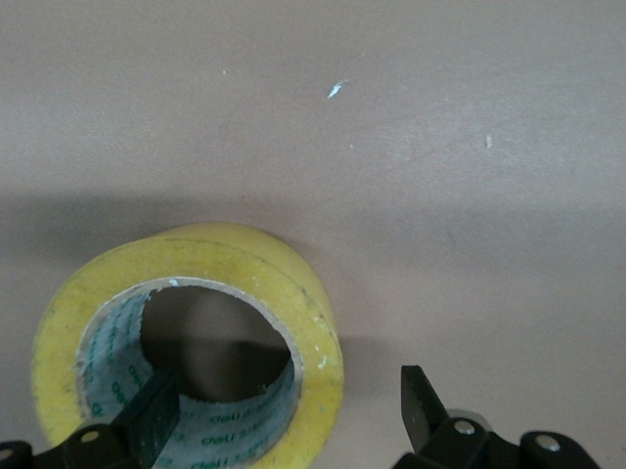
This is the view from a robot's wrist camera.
Q: You're trying to reach the thick translucent yellowish tape roll. Move left or right?
A: left
Q: Please tell me if, in the camera image, the end effector must shift up or down to be aimed at the thick translucent yellowish tape roll.
A: up
